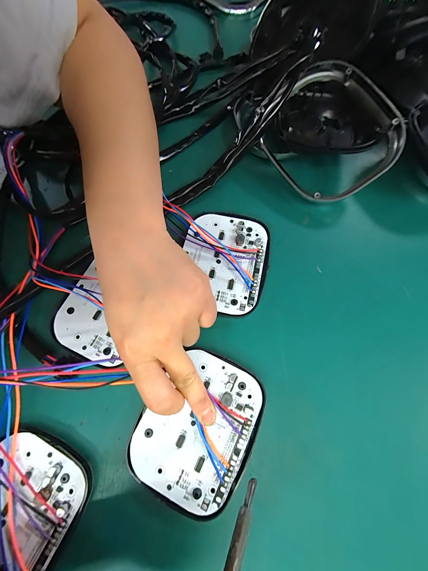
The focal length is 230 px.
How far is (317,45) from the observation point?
24.0 centimetres

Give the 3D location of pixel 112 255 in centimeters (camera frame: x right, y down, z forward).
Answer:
(-7.3, -2.1, 16.5)

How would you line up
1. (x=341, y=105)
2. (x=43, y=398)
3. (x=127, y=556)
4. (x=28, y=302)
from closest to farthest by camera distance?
(x=127, y=556) → (x=43, y=398) → (x=28, y=302) → (x=341, y=105)

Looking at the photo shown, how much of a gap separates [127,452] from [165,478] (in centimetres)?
3.5

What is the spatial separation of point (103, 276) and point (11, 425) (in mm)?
147

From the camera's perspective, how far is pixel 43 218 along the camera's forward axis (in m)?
0.246

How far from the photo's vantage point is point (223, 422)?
18.3 cm

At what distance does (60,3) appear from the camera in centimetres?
17.4

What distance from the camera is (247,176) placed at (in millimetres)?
266

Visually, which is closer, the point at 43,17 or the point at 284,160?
the point at 43,17

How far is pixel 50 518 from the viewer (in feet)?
0.545

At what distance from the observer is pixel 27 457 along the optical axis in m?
0.180

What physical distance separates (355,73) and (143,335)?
0.324m

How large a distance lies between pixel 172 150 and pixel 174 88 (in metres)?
0.119

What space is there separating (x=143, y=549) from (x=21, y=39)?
38.3 cm

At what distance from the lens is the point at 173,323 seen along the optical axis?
0.483ft

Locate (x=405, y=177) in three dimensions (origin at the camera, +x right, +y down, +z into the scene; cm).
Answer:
(20.8, -11.8, 25.1)

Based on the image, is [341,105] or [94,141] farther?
[341,105]

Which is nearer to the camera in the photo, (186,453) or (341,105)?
(186,453)

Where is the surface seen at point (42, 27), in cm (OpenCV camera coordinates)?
(-12.8, -19.2, 17.2)

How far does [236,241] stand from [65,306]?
17.8cm

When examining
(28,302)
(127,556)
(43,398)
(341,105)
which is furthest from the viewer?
(341,105)

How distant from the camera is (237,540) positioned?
12.2cm
